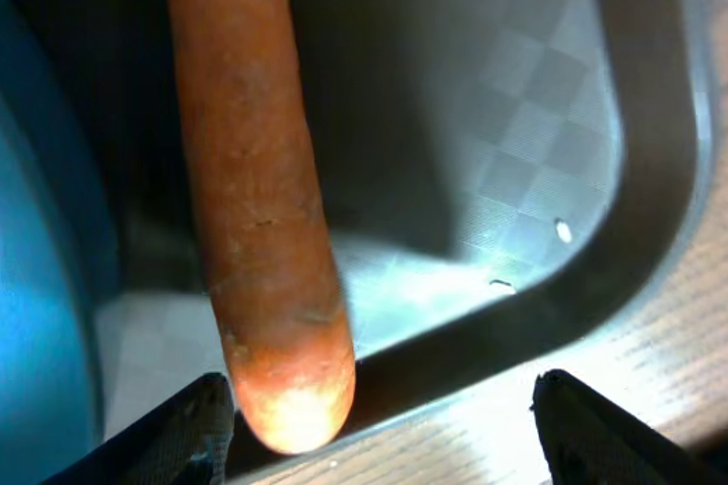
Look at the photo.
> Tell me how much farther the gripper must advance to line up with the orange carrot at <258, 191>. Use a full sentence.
For the fingertips to be even with the orange carrot at <258, 191>, the arm must advance 0.3 inches.
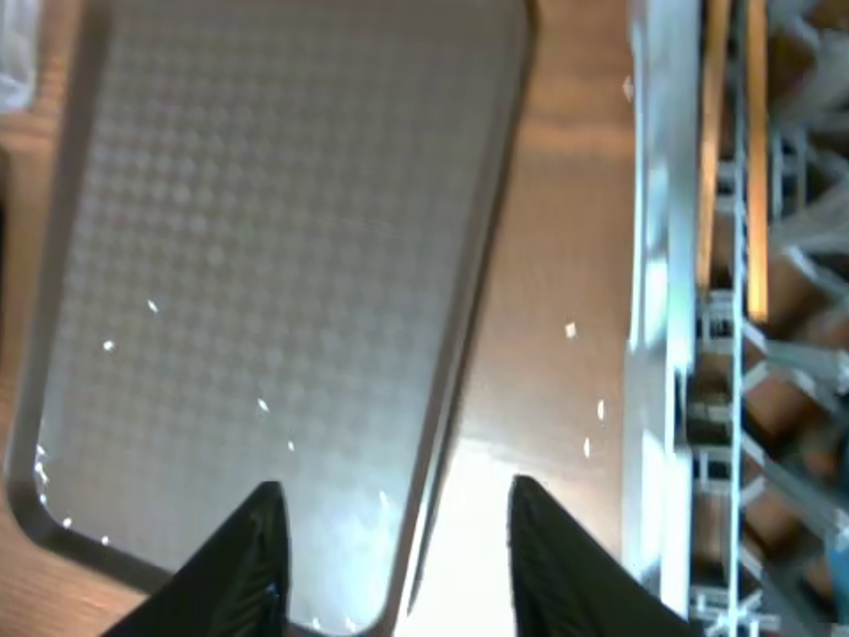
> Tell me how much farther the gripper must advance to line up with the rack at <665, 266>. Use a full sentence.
For the fingertips to be even with the rack at <665, 266>, the arm must advance 4.9 inches.
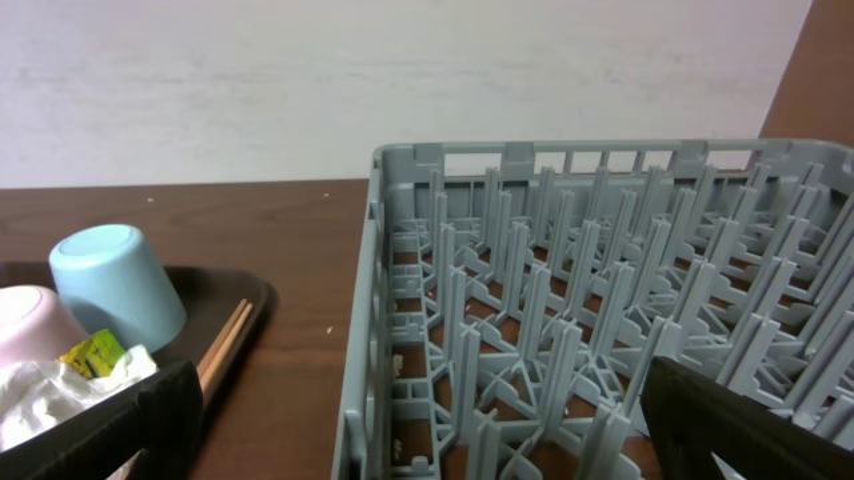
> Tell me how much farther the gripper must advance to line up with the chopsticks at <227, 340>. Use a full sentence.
For the fingertips to be even with the chopsticks at <227, 340>, the arm must advance 7.3 inches.
